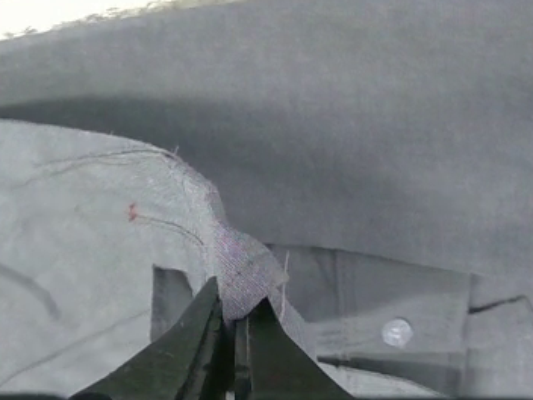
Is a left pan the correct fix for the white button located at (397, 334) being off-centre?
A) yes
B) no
B
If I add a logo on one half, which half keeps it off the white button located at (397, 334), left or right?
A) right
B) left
B
